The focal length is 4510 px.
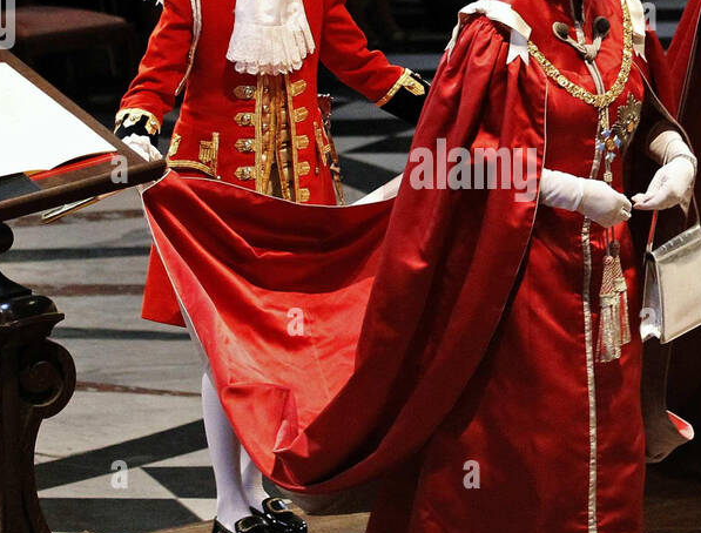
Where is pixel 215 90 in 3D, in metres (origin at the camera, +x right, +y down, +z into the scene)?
(-0.28, -0.37, 9.43)

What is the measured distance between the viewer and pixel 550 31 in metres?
8.17

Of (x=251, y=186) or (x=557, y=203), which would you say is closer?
(x=557, y=203)

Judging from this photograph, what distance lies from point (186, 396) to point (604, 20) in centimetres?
386

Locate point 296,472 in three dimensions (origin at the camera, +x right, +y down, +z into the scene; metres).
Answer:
(-0.10, 0.38, 8.42)

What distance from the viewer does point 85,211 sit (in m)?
16.1

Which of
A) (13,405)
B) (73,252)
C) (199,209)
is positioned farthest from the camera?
(73,252)

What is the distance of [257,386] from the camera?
28.8 ft

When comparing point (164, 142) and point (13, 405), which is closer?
point (13, 405)

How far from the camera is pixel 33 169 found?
7.54 metres

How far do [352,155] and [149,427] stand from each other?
598 cm

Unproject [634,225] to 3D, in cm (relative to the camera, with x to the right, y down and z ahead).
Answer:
(55, -8, 869)

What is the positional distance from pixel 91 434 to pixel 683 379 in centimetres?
172

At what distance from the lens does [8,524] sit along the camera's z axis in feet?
24.6

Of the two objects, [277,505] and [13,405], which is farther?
[277,505]

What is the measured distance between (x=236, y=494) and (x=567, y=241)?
5.21 ft

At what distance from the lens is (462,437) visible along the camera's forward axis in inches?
322

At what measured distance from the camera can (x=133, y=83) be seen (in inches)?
362

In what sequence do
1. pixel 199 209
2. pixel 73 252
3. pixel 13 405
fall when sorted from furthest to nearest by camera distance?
1. pixel 73 252
2. pixel 199 209
3. pixel 13 405

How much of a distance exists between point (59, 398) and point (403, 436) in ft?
2.72

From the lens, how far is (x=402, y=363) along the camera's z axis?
8.21 meters

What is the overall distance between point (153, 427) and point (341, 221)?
2305mm

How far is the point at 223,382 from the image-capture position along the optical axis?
879 centimetres
